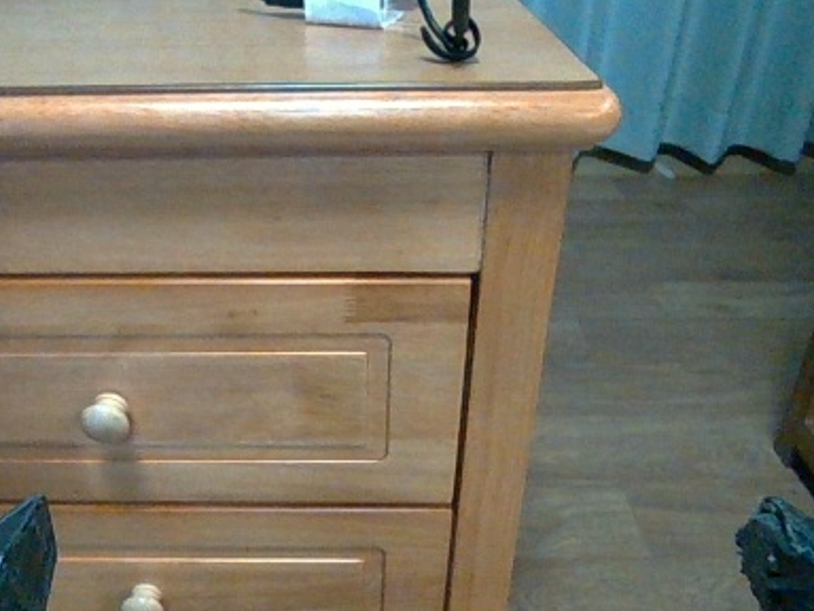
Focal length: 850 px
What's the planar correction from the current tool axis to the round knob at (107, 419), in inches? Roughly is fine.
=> Go 5 in to the left and 7 in down.
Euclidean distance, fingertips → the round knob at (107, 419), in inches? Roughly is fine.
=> About 14 in straight-line.
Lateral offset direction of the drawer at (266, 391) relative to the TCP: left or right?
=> Left.
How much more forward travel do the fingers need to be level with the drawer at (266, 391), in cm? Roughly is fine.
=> 29 cm or so.
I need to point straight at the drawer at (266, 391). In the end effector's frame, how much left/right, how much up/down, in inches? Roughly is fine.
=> The in-plane displacement from the gripper axis to the drawer at (266, 391) amounts to 1 in to the left and 7 in down.
